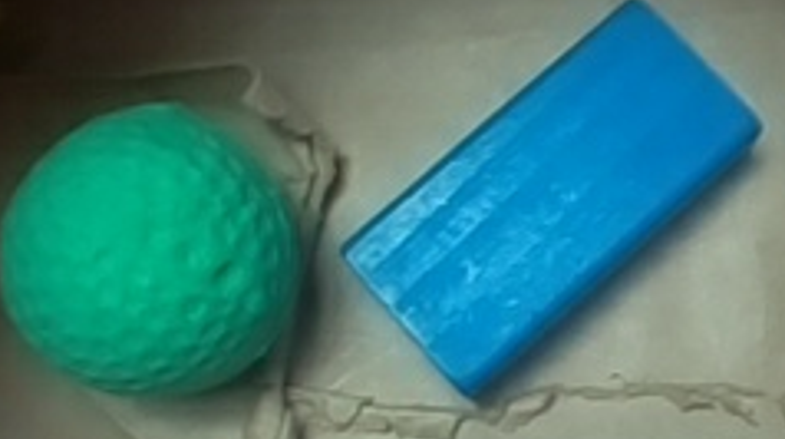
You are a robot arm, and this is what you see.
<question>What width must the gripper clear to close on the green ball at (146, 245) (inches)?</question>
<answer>Best guess: 1.6 in.</answer>
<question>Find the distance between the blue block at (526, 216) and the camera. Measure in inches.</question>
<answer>Looks like 6.5 in.</answer>
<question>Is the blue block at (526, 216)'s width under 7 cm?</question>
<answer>yes</answer>
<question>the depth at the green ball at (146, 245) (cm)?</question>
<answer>Close to 14.0 cm.</answer>
